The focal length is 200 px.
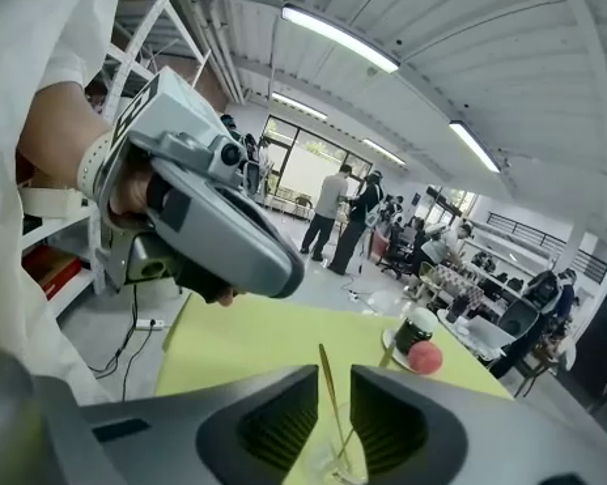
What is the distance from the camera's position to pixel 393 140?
137.14 inches

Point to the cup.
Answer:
(344,462)

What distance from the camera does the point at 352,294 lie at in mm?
2289

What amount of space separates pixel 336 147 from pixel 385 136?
1.466 metres

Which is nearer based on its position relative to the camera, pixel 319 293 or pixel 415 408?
pixel 415 408

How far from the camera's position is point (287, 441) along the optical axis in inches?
2.66

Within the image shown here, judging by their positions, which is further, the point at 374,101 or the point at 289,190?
the point at 289,190

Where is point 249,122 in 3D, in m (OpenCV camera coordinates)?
(-1.343, -2.889, 4.463)

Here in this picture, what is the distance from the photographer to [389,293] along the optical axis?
106.81 inches

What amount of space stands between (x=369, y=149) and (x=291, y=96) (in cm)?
223.8

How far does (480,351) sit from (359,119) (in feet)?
12.755

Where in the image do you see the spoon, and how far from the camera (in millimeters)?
(325,369), 272 millimeters

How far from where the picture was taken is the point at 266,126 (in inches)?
178.80

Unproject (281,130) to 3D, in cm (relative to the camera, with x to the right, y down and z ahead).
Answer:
(-56.8, -272.8, 458.9)

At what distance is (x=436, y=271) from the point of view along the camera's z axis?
8.816ft

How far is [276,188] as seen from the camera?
5004mm

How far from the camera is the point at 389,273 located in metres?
3.592

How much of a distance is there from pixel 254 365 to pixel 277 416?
0.217 metres

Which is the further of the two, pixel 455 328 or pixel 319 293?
pixel 319 293
